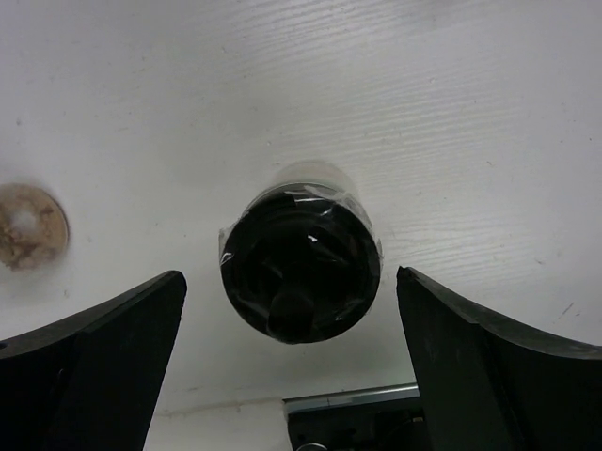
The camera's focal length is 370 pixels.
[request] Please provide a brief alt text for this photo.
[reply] Round black-topped object between two gripper fingers
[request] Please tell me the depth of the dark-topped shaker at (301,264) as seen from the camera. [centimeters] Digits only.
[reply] 13.1
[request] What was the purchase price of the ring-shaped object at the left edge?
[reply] The photo does not show what the ring-shaped object cost, so its price cannot be determined.
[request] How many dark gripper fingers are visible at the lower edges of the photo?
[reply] Two gripper fingers
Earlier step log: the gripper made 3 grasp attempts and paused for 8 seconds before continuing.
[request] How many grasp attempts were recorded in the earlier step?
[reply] The earlier step recorded 3 grasp attempts.
